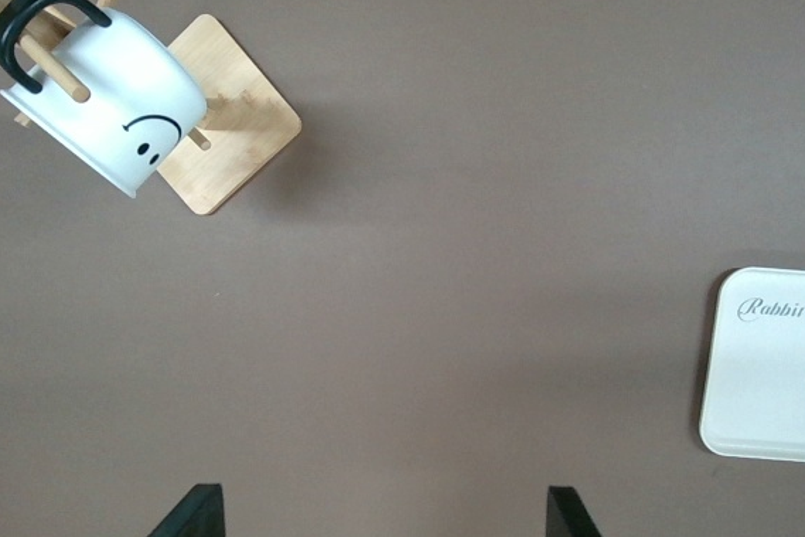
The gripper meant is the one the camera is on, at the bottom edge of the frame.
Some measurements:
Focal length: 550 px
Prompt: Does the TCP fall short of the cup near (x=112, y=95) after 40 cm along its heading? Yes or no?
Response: no

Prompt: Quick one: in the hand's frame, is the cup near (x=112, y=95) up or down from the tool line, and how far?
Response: up 17.6 cm

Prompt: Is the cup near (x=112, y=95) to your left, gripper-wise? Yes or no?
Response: yes

